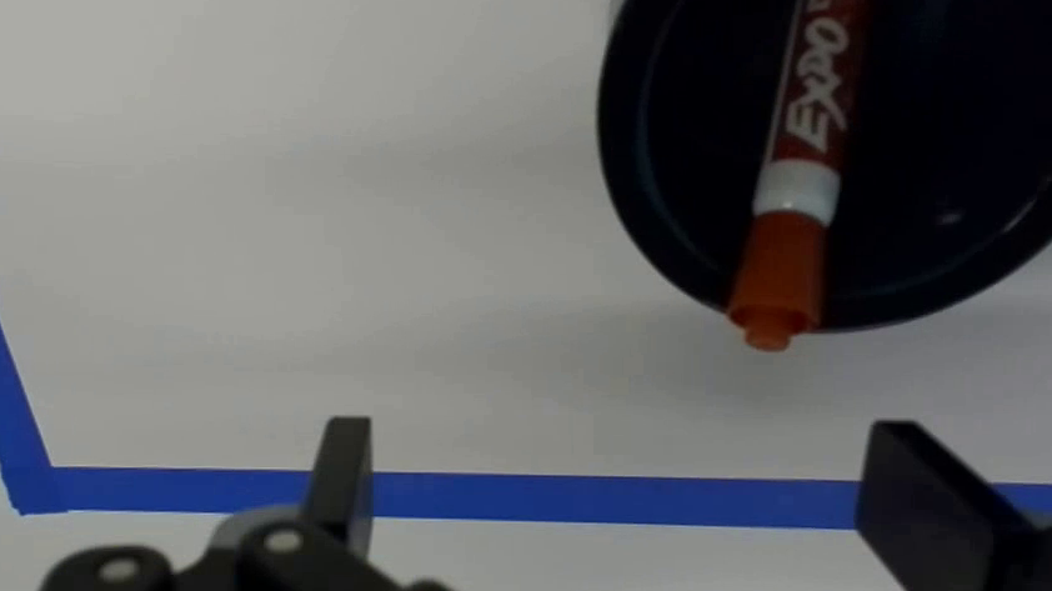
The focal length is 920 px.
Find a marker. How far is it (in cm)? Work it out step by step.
Position in the image: (775, 305)
Edge pixels: (772, 133), (845, 148)
Size in the image = sqrt((845 - 772)^2 + (148 - 133)^2) = 75 px
Actual size: about 1.6 cm
Depth = focal length * actual size / size in the image = 920 * 1.6 / 75 = 19.6 cm
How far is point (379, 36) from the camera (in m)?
0.278
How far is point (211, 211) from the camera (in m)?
0.317
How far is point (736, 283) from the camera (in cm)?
19.7
